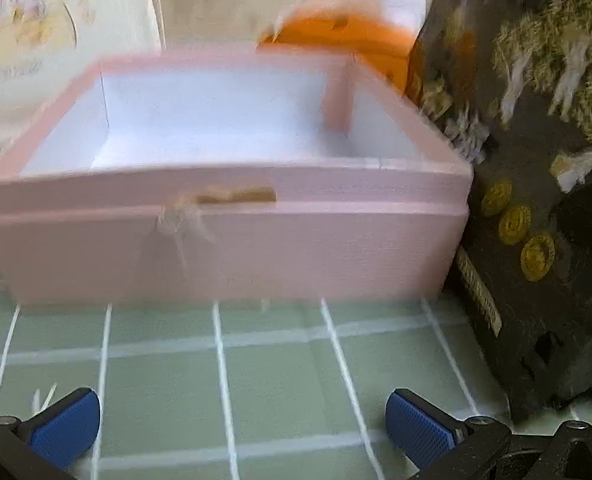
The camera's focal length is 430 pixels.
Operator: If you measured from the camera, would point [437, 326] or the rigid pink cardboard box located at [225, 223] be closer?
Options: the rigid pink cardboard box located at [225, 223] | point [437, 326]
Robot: the rigid pink cardboard box located at [225, 223]
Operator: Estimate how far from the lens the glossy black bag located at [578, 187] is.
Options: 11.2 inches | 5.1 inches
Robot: 5.1 inches
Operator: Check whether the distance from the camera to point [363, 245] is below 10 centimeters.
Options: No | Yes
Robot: No
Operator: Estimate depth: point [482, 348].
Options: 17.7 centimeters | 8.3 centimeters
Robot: 17.7 centimeters
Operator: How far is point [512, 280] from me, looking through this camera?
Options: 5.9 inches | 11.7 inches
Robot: 5.9 inches
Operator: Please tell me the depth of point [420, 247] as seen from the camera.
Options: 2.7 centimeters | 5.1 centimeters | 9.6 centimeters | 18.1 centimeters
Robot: 18.1 centimeters
